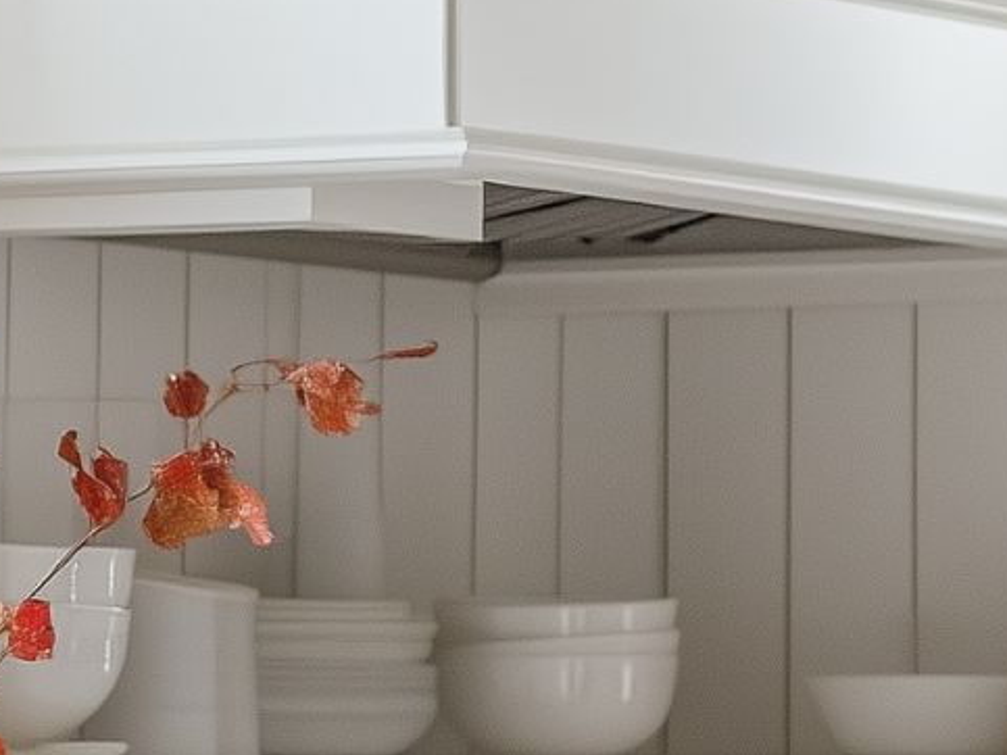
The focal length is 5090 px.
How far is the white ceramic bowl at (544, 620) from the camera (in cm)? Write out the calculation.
Endpoints: (439, 623), (677, 617)
Actual size ≈ 18.7 cm
Size in pixels = sqrt((677 - 439)^2 + (623 - 617)^2) = 238 px
Distance from the camera = focal length * actual size / size in pixels = 5090 * 18.7 / 238 = 399.9 cm
